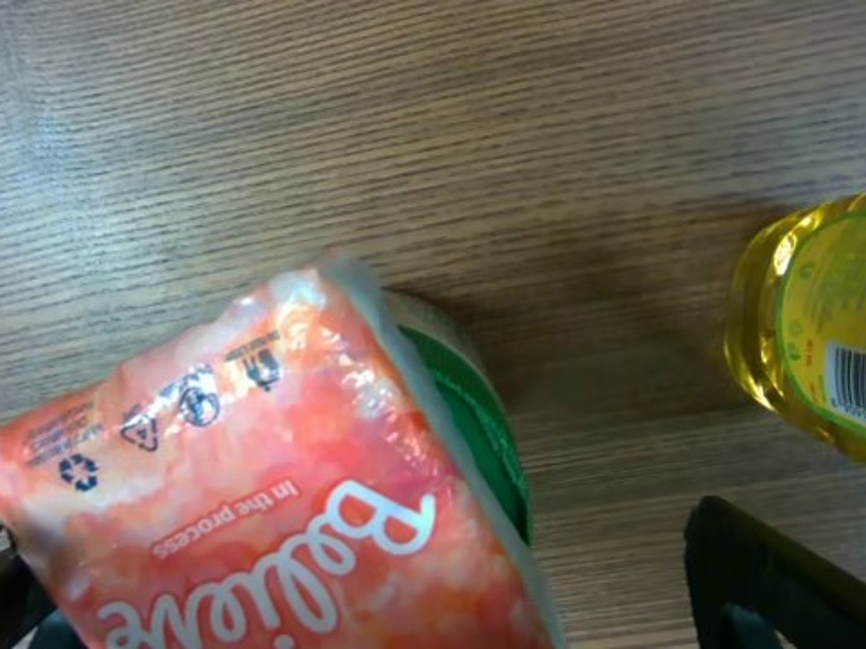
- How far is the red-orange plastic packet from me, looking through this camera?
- About 6.9 cm.
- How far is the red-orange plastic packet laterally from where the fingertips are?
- Left: 1.9 cm.
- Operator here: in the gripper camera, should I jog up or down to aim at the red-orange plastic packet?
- Up.
